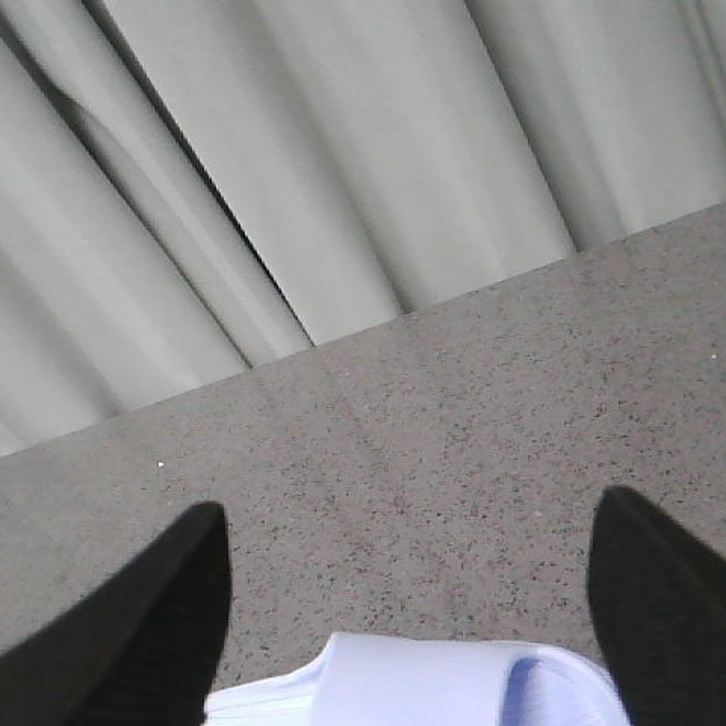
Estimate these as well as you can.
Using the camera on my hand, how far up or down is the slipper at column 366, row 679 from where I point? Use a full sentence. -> In the end effector frame, the vertical misalignment between the approach axis and the slipper at column 366, row 679 is 16.1 centimetres down.
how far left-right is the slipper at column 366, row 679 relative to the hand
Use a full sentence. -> The side offset from the fingertips to the slipper at column 366, row 679 works out to 1.7 centimetres left.
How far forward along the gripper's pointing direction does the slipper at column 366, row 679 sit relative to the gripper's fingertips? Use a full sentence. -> The forward offset of the slipper at column 366, row 679 from the gripper's fingertips along the gripper's pointing direction is 13.7 centimetres.
